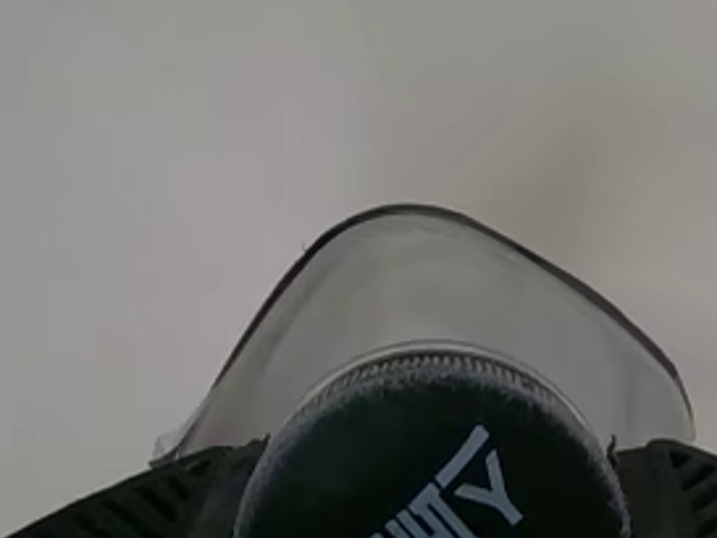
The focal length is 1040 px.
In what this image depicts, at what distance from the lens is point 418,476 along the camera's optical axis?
9.5 cm

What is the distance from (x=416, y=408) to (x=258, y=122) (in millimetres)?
227

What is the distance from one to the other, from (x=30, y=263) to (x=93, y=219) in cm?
2.1

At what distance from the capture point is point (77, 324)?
30.4cm

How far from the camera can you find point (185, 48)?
0.317 meters

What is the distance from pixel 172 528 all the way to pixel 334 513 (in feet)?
0.060

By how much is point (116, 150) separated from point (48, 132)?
0.019 meters

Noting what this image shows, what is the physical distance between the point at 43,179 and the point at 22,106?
2.2cm

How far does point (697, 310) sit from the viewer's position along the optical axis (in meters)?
0.301

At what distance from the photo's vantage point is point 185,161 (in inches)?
12.26

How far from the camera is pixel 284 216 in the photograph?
308 millimetres

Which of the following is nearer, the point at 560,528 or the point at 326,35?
the point at 560,528

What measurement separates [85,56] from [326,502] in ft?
0.808

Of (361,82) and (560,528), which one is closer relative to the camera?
(560,528)

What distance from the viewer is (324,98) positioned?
0.313 metres

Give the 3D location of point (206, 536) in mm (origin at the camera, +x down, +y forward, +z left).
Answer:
(26, 102, 15)

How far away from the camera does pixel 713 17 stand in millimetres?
315

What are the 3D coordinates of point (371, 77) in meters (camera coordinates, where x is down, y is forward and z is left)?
(-0.055, 0.314, -0.005)

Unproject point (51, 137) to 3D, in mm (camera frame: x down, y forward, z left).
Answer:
(-36, 313, 85)

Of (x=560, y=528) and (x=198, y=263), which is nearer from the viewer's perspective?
(x=560, y=528)

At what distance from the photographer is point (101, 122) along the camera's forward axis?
0.314m
